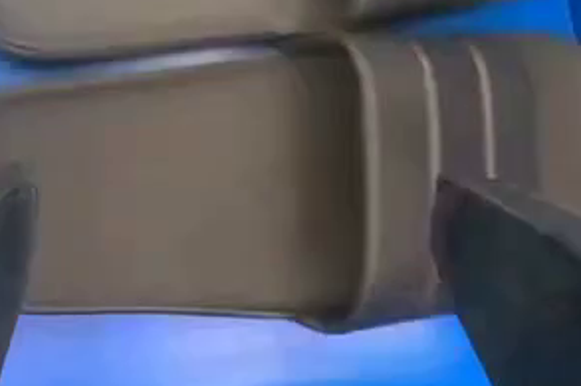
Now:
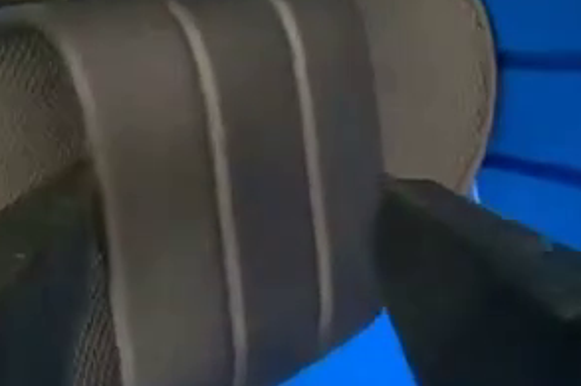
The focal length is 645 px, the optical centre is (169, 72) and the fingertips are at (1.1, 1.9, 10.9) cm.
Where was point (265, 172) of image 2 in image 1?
[461, 169]
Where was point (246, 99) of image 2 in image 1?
[455, 118]
